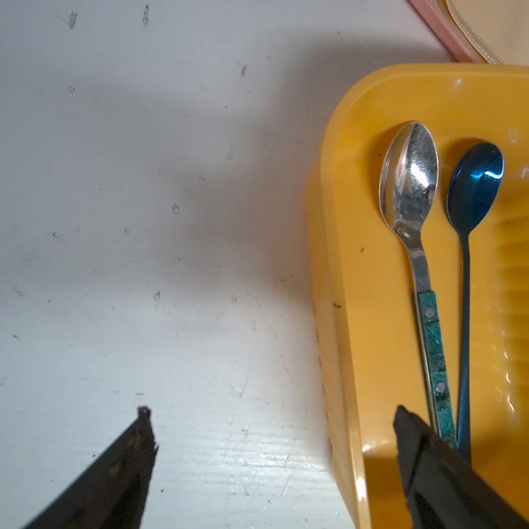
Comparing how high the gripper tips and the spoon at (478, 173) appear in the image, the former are lower.
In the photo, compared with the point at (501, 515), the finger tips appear higher.
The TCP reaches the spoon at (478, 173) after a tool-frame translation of 13 cm right, 5 cm up and 13 cm forward.
